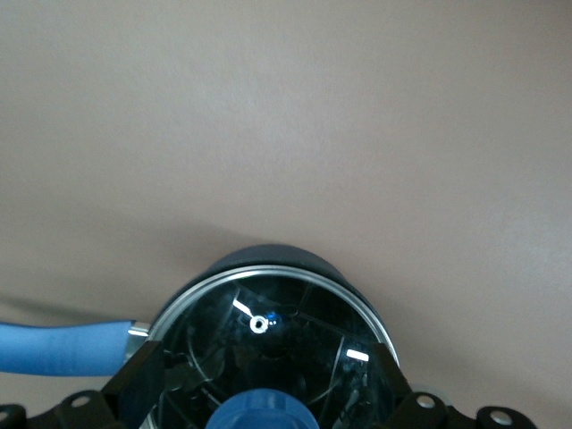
| closest to lens, pixel (129,408) or pixel (319,173) | Pixel (129,408) |
| pixel (234,180) depth estimate | 29.0 centimetres |
| camera depth of pixel (130,373) | 12.2 centimetres |
| pixel (316,138) depth | 28.7 centimetres |
| camera-nearest of pixel (341,373) and pixel (115,60) | Pixel (341,373) |
